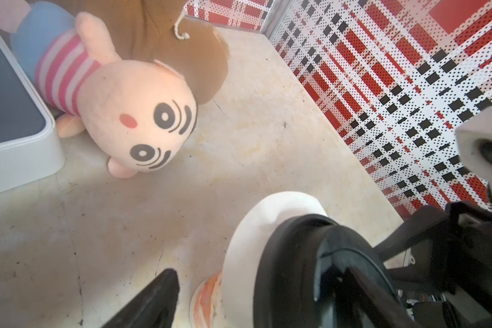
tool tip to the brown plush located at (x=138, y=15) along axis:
21.2 cm
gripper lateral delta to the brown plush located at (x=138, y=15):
left by 13.7 cm
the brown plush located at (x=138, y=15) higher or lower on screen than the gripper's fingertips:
higher
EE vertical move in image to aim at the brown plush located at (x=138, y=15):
up
